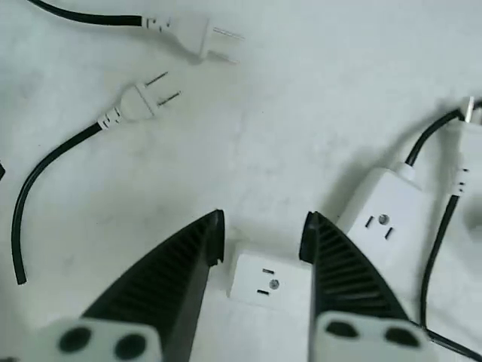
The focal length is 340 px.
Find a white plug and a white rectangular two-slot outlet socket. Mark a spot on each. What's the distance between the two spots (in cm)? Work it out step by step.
White plug: pixel (138, 105), depth: about 20.6 cm
White rectangular two-slot outlet socket: pixel (266, 280), depth: about 18.9 cm
Offset in the image plane: about 12.6 cm
Depth offset = 20.6 - 18.9 = 1.7 cm
Distance = sqrt(offset in the image plane^2 + depth offset^2) = sqrt(12.6^2 + 1.7^2) = 12.7 cm
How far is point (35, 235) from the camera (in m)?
0.228
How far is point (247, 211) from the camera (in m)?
0.207
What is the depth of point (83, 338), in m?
0.072
